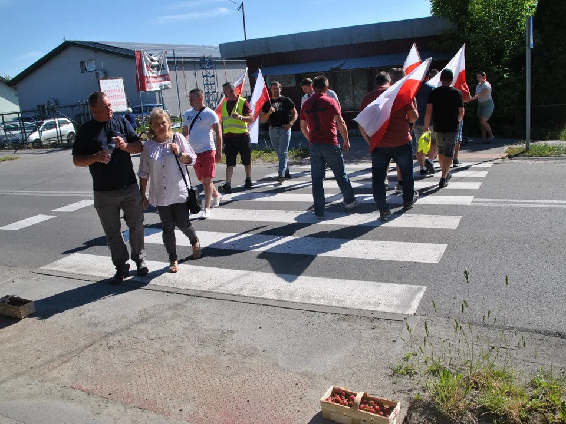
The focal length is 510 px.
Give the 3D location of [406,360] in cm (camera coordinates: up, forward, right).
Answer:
(-109, 371, 91)

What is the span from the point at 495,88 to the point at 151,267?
1241cm

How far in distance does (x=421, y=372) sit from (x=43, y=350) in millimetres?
3330

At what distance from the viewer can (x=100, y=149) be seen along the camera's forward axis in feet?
17.9

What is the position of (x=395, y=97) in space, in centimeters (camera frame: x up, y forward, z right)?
(157, 691, 154)

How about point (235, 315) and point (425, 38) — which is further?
point (425, 38)

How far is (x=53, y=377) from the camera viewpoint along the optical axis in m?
4.14

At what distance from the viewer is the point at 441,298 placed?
467cm

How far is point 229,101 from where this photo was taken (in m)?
9.64

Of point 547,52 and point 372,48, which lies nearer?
point 547,52

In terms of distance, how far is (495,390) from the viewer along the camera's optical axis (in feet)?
10.3

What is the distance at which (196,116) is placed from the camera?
810 centimetres

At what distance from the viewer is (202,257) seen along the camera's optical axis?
21.8ft

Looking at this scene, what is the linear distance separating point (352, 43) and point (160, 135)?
14.4 metres

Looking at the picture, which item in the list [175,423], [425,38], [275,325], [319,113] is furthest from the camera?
[425,38]

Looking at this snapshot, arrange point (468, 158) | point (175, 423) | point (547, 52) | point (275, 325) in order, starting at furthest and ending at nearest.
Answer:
point (547, 52) → point (468, 158) → point (275, 325) → point (175, 423)

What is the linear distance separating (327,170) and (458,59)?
3.69 metres

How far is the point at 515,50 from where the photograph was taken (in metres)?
14.8

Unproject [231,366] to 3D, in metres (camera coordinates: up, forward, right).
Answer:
(-1.21, 3.97, -0.40)

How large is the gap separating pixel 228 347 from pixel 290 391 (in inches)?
34.7

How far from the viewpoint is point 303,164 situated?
1316 centimetres

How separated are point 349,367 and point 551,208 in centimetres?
475

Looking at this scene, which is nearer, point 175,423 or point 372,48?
point 175,423
